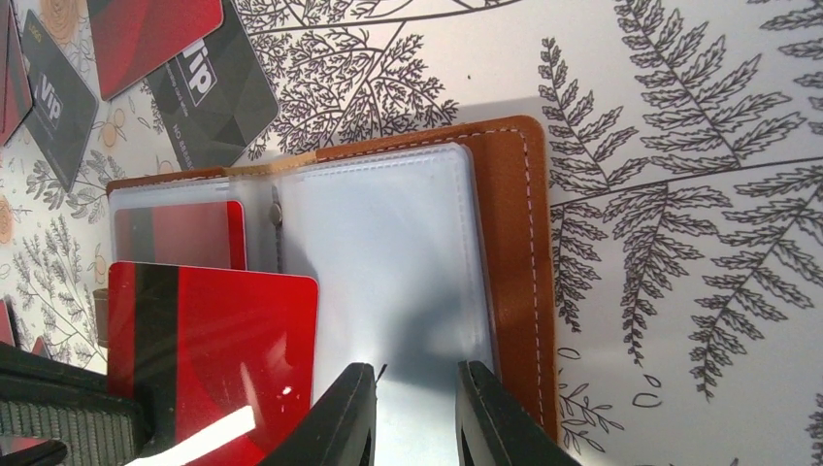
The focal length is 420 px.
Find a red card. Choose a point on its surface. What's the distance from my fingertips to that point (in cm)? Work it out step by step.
Where the fingertips would meet: at (421, 385), depth ≈ 9.5 cm
Red card: at (213, 325), depth ≈ 10.9 cm
Forward = object depth − fingertip depth = 10.9 − 9.5 = 1.4 cm
Right of the fingertips ≈ -5.4 cm
Down from the fingertips ≈ -1.1 cm
Distance = √(forward² + right² + down²) = √(1.4² + (-5.4)² + (-1.1)²) = 5.7 cm
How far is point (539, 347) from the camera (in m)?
0.09
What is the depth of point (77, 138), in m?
0.20
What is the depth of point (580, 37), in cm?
8.5
